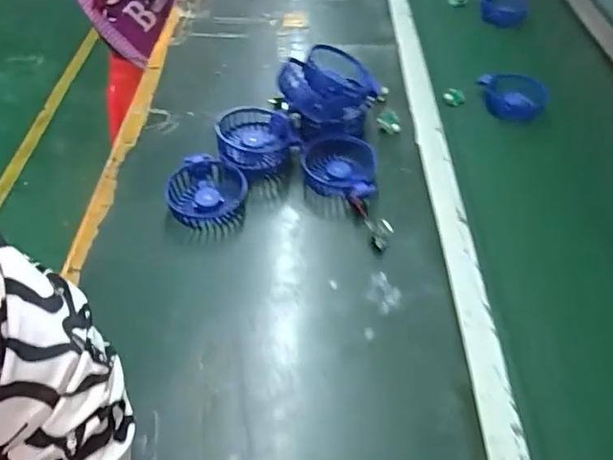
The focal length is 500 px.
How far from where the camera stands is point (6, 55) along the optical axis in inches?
73.42

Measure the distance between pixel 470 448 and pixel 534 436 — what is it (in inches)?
17.07

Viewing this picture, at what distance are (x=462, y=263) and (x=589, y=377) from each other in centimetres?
38.3

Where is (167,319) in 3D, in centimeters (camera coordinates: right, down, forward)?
(-13.6, 8.7, 49.2)

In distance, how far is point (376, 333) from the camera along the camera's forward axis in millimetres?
482

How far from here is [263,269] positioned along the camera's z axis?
1.764ft

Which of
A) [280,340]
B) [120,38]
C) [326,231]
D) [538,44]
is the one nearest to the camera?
[280,340]

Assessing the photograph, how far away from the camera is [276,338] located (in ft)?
1.563

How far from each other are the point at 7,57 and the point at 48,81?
0.165 metres

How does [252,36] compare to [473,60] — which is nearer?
[252,36]

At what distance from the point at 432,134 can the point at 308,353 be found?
376mm

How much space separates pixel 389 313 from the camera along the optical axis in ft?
1.631

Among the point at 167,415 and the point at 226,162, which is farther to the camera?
the point at 226,162

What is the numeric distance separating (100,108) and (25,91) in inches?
16.02

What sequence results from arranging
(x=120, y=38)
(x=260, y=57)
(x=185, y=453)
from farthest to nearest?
1. (x=120, y=38)
2. (x=260, y=57)
3. (x=185, y=453)

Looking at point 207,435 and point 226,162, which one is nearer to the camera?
point 207,435

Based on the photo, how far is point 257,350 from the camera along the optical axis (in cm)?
46.8

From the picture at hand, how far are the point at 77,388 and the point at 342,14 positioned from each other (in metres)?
0.810

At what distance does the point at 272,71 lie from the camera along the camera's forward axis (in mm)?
759

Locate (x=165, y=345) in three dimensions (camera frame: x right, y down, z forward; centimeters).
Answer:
(-13.1, 10.7, 47.0)

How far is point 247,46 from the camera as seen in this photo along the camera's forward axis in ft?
2.649

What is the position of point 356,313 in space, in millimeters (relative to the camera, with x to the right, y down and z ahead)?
(49, 81, 498)

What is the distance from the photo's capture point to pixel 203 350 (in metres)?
0.466
